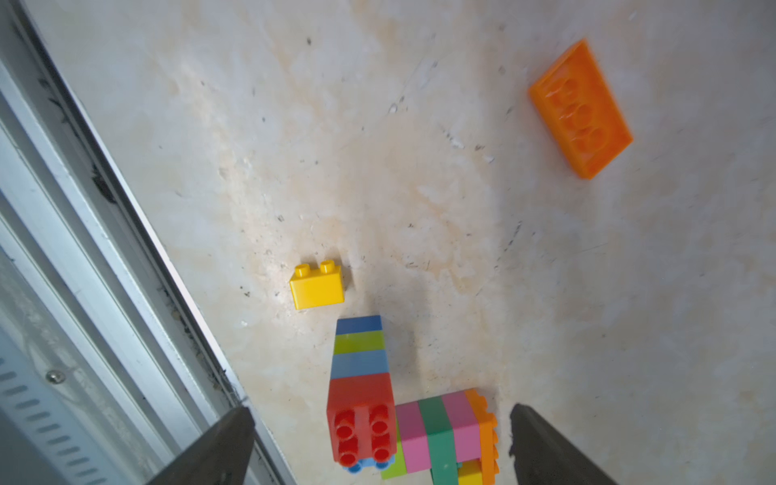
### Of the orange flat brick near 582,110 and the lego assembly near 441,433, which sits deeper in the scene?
the lego assembly

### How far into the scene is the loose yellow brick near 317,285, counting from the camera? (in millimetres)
roughly 169 millimetres

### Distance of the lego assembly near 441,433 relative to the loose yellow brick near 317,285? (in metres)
roughly 0.13 metres

